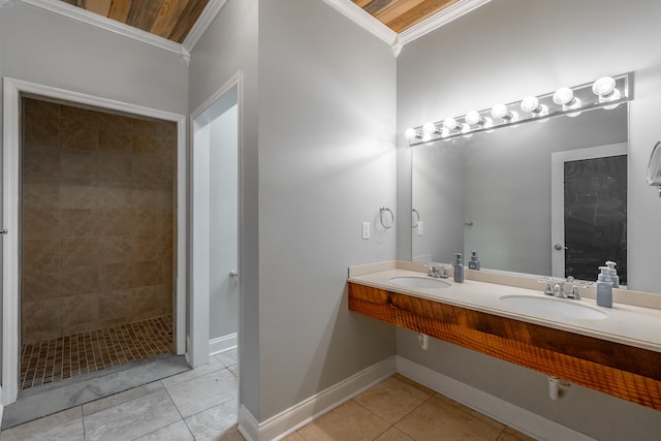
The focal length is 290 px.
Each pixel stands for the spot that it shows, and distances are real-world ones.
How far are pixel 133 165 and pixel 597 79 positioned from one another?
161 inches

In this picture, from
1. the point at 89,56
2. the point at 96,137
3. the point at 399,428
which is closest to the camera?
the point at 399,428

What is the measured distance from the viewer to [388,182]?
2320 millimetres

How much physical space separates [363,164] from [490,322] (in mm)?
1255

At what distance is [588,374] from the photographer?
43.5 inches

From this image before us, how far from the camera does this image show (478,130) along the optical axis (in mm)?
1922

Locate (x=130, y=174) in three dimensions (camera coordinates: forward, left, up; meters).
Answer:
(3.35, 2.28, 0.53)

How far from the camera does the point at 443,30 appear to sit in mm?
2080

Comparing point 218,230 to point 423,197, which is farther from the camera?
point 218,230

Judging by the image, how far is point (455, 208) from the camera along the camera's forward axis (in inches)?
81.5

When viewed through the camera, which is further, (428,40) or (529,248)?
(428,40)

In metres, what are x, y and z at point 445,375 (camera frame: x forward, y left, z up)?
(2.05, -0.80, -1.08)

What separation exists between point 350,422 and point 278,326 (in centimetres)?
76

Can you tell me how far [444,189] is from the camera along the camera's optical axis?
7.02 feet

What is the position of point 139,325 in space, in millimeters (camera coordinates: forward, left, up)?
(3301, 2144, -1185)

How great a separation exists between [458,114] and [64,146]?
12.1 ft

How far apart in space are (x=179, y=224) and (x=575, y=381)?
268 cm

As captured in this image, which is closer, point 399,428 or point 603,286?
point 603,286

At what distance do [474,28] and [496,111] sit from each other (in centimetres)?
63

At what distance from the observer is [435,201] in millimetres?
2182

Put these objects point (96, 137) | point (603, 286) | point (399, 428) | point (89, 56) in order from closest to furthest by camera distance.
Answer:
point (603, 286)
point (399, 428)
point (89, 56)
point (96, 137)

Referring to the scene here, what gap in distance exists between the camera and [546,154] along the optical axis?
66.2 inches

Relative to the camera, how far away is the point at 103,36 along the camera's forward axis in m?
2.13
